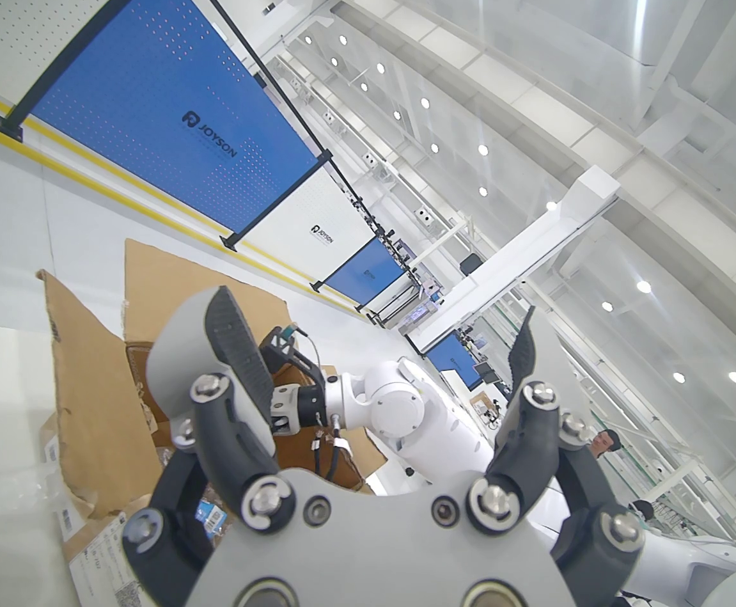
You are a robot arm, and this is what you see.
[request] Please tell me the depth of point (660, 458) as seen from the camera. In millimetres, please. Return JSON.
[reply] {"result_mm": 7503}
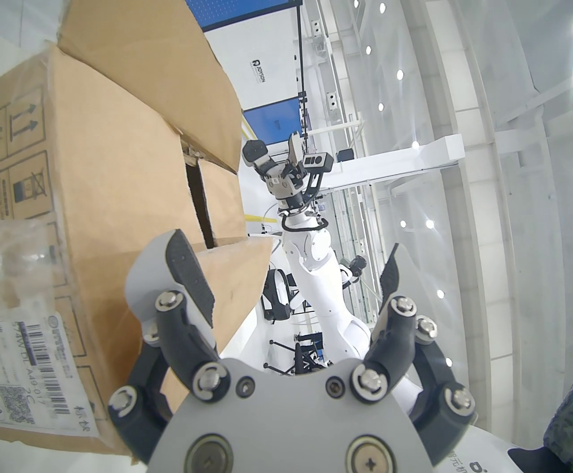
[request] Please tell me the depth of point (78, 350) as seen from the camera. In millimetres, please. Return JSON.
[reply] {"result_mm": 104}
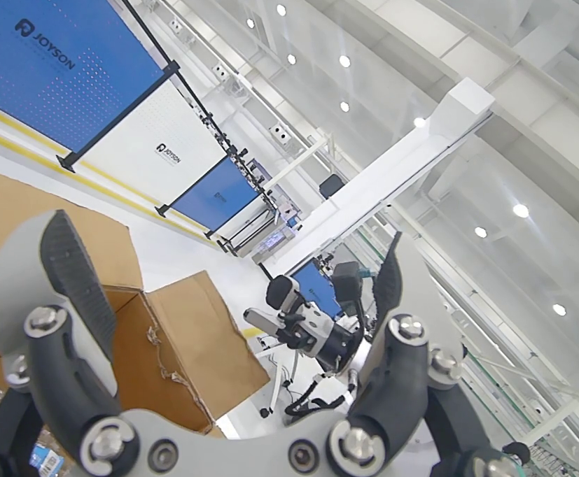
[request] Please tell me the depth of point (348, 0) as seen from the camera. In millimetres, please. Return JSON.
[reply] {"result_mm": 7654}
